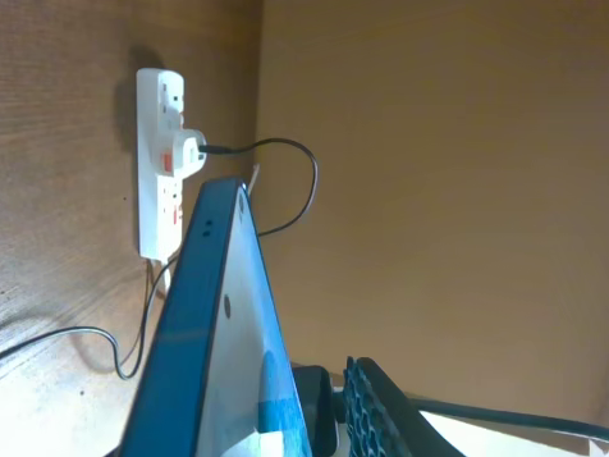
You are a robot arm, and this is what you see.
How much is the distance from the point at <82, 197> to the point at <19, 355>? Use cm.
13.6 centimeters

Please report the distance between the lens and the point at <101, 275>. Use cm.
40.8 centimeters

Which of the two, the point at <433, 259> or the point at <114, 292>, is further from the camera?
the point at <433, 259>

Does the point at <19, 355> or the point at <186, 265> sit farther from the camera?
the point at <19, 355>

Find the depth of the point at <82, 197>. Use cm.
36.4 centimeters

Say the depth of the point at <24, 74>. Use cm.
28.7 centimeters

What is the direct line distance between the point at <186, 265> and the point at <24, 74>? Use cm.
30.2 centimeters

